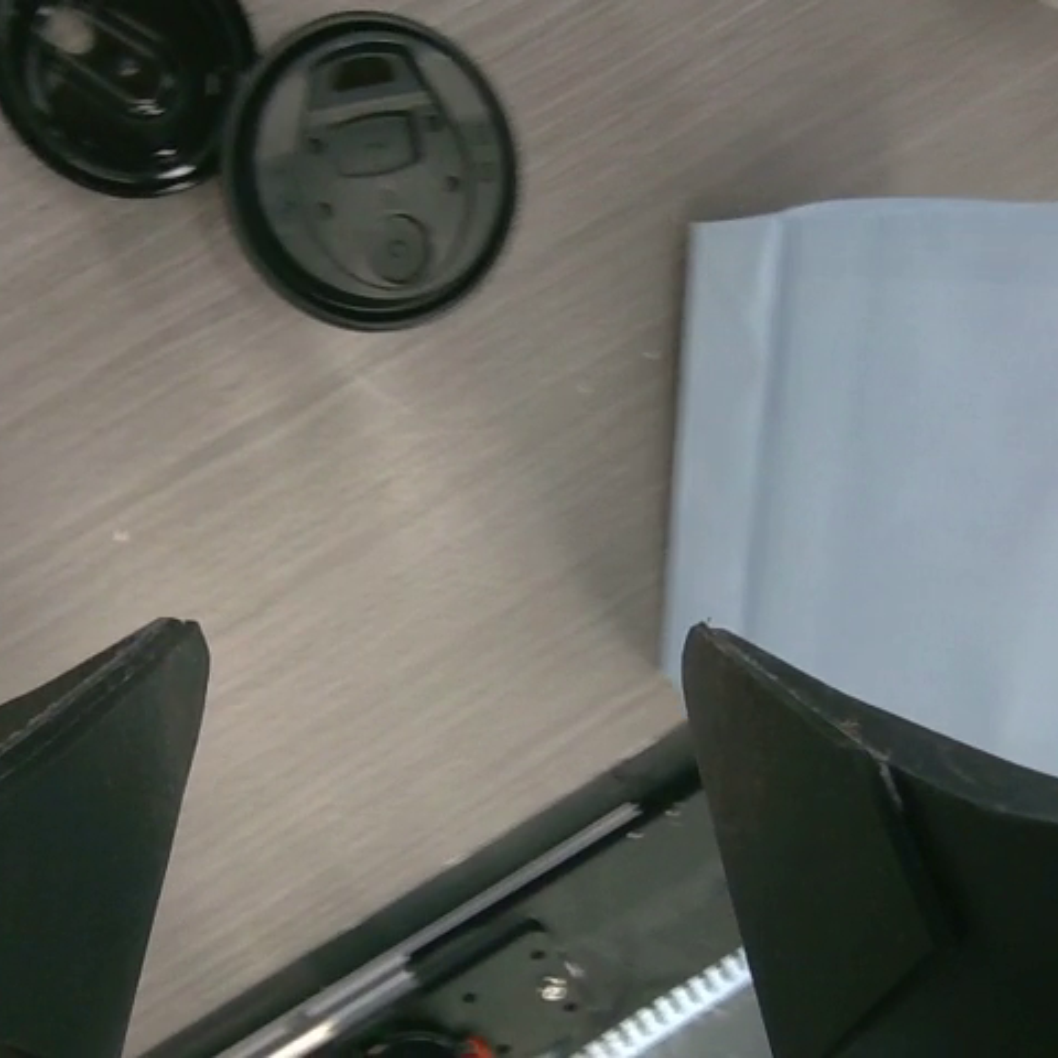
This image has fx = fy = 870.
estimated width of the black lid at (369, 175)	8 cm
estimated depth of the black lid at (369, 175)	24 cm
